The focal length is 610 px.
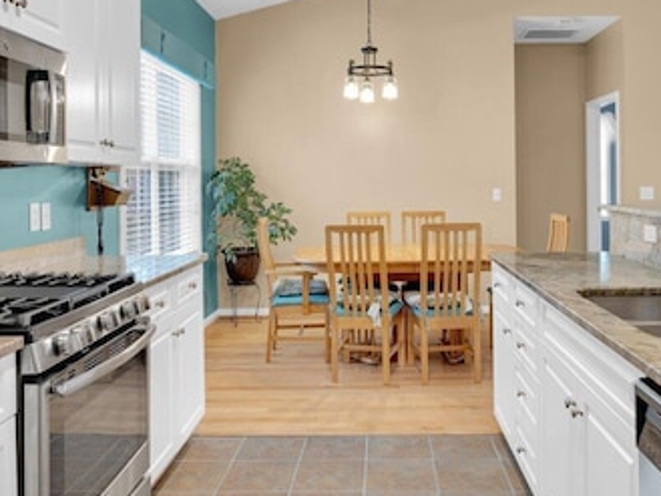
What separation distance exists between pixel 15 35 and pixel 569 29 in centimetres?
520

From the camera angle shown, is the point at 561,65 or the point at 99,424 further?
the point at 561,65

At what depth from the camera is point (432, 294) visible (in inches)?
154

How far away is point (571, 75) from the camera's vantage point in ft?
20.1

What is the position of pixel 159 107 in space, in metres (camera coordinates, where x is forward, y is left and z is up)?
(4.40, 1.22, 1.03)

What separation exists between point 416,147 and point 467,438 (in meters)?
3.08

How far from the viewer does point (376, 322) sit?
382 centimetres

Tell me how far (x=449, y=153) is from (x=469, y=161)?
0.20m

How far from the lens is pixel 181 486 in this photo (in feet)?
8.87

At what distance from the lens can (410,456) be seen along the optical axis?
290 centimetres

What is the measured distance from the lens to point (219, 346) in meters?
4.80

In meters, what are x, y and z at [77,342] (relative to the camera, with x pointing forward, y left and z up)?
(1.70, 0.66, -0.24)

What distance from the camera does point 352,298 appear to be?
12.6 ft

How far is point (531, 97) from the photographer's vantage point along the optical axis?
6.11 meters

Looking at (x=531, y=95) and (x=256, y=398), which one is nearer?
(x=256, y=398)

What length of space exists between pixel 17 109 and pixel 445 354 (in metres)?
3.30

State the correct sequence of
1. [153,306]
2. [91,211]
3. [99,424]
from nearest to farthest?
[99,424] → [153,306] → [91,211]

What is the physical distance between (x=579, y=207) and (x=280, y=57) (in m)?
3.37

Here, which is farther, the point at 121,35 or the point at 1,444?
the point at 121,35

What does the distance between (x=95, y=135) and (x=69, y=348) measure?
3.95 ft

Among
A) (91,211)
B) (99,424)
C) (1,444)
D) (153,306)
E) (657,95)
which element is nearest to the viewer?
(1,444)

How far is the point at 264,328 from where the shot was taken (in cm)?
537

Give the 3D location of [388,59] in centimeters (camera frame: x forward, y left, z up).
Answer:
(543, -54, 174)
